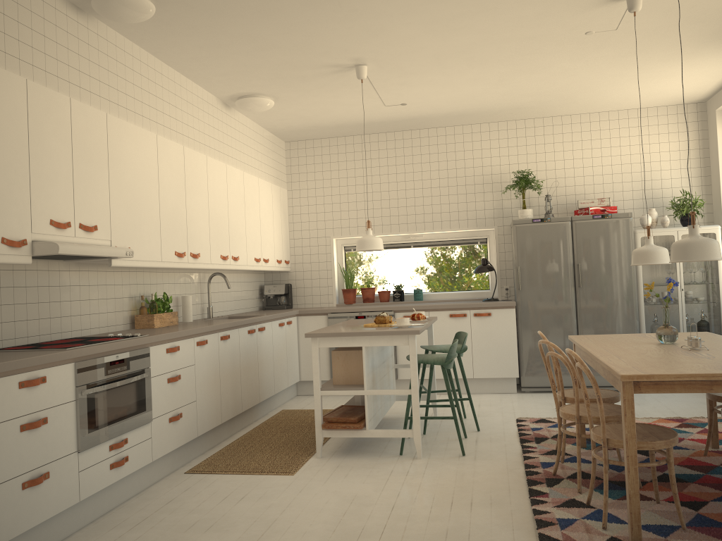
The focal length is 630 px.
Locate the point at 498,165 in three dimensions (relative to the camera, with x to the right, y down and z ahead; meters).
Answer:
(1.52, -1.11, 6.89)

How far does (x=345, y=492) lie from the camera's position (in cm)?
359

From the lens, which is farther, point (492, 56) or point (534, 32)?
point (492, 56)

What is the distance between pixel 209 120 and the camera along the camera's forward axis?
17.6ft

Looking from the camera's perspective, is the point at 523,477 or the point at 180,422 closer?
the point at 523,477

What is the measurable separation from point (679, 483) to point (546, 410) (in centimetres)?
206

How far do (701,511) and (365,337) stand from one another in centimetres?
215

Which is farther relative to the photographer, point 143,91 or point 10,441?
point 143,91

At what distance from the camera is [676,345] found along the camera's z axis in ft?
11.6

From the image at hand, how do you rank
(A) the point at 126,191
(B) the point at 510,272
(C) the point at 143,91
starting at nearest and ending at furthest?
(A) the point at 126,191
(C) the point at 143,91
(B) the point at 510,272

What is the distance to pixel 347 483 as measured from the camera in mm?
3734

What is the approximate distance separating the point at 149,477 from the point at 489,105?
4.55 m

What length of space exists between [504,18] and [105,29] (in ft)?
8.44

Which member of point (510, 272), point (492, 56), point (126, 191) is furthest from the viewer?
point (510, 272)

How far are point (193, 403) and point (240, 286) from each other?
247 cm

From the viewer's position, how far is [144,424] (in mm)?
3701

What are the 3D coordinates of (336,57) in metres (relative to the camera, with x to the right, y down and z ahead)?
(-0.18, -1.57, 4.71)

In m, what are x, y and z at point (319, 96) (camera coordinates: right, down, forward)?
(-0.37, -1.54, 5.67)

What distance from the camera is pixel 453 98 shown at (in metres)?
5.92

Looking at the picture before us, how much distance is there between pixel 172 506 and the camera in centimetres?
349

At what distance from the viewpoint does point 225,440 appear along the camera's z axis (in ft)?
16.2

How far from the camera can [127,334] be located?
3.80 metres

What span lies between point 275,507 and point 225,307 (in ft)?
10.4
